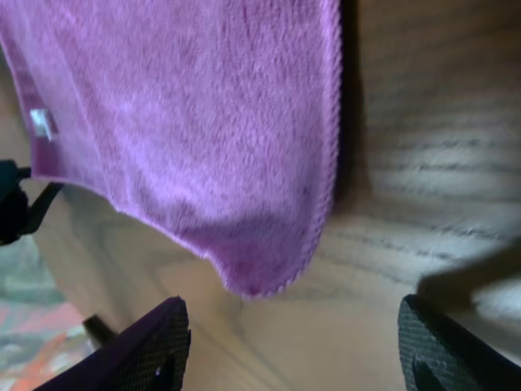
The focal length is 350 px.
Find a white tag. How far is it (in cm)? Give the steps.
Location: (39, 114)
Edges: (38, 109), (44, 137)
Size in the image = sqrt((44 - 38)^2 + (137 - 109)^2) = 29 px
Real size: about 2.0 cm
Depth = focal length * real size / size in the image = 350 * 2.0 / 29 = 24.1 cm
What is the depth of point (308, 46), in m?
0.084
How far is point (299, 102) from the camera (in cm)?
9.2
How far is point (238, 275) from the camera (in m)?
0.107
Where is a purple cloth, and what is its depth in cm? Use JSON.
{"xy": [185, 87], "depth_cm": 12.6}
